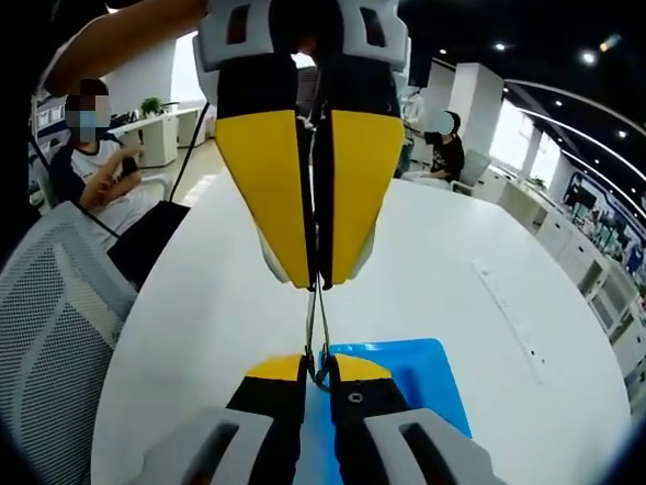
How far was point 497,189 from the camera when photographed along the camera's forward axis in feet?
7.65

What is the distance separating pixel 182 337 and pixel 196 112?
4.20 m

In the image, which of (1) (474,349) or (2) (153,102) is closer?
(1) (474,349)

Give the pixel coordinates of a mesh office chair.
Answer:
[45,313]

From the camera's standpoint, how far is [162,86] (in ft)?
9.83

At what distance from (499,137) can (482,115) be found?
90.2 centimetres

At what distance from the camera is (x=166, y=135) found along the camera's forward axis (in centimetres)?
243.3

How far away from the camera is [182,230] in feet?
1.15

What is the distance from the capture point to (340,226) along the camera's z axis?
62 millimetres

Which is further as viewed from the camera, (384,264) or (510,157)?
(510,157)

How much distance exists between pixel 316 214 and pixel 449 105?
475.4cm

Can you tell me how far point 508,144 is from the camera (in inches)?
136.48

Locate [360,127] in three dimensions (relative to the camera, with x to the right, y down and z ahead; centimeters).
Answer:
(1.0, -3.1, 5.6)

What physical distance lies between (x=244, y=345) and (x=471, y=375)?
27.3 cm

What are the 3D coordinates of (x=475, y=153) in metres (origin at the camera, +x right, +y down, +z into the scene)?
(1.471, -0.878, 1.774)

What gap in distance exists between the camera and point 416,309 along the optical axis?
0.962ft

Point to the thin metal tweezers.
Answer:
[317, 313]

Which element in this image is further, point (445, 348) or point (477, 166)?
point (477, 166)

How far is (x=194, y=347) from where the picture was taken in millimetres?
198
